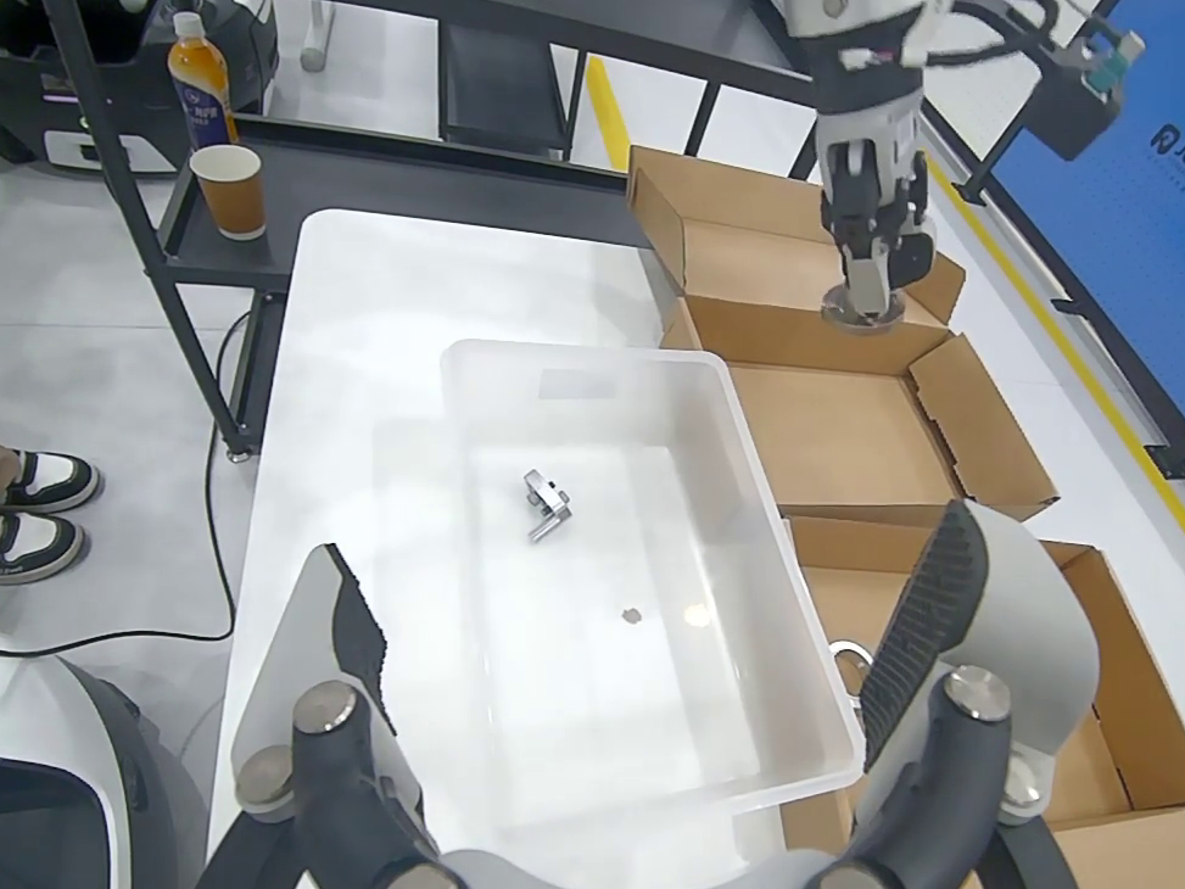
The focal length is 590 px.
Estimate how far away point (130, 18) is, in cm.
102.1
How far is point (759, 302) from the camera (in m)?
0.55
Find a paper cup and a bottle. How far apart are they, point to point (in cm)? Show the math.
Paper cup: at (224, 169), depth ≈ 65.4 cm
Bottle: at (197, 67), depth ≈ 64.1 cm
Difference across the image ≈ 12.8 cm
Depth difference = 65.4 - 64.1 = 1.3 cm
Distance = √(difference across the image² + depth difference²) = √(12.8² + 1.3²) = 12.9 cm
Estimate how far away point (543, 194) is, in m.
0.93
